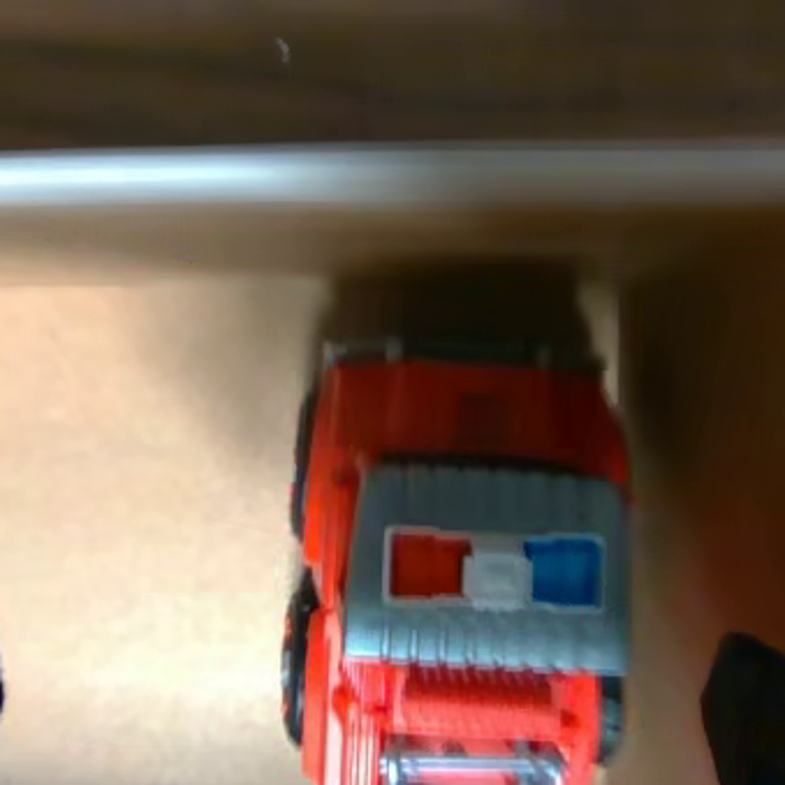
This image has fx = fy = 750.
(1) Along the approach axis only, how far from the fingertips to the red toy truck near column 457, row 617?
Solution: 0.9 cm
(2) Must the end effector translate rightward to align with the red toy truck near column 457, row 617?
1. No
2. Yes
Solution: 2
